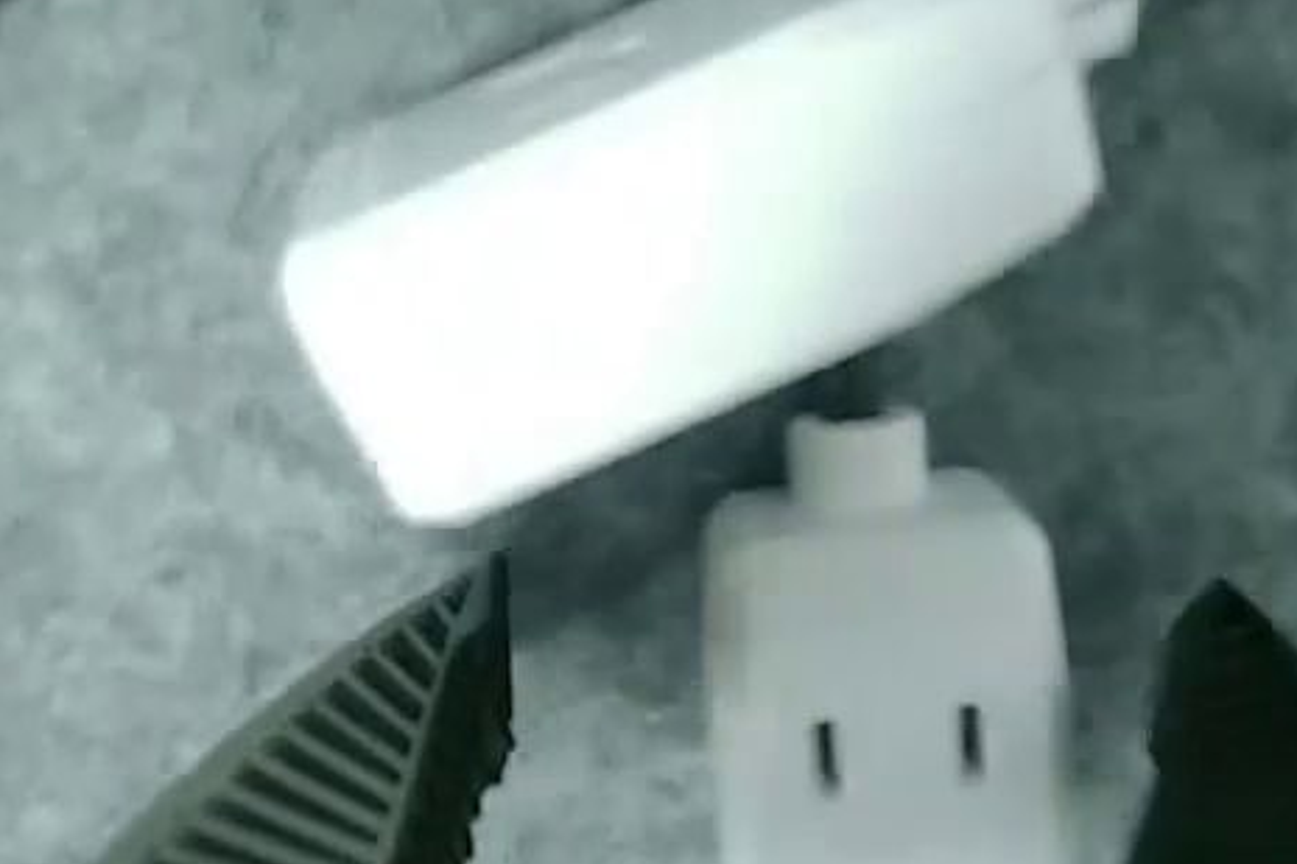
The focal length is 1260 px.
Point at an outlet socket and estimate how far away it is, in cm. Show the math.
Position in the image: (884, 739)
Edges: (711, 743), (1065, 719)
Span in the image = √((1065 - 711)² + (743 - 719)²) = 355 px
Real span ≈ 3.2 cm
Distance from the camera = focal length · real span / span in the image = 1260 · 3.2 / 355 = 11.4 cm
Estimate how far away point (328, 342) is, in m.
0.089
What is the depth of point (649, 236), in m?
0.086
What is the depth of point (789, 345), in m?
0.089
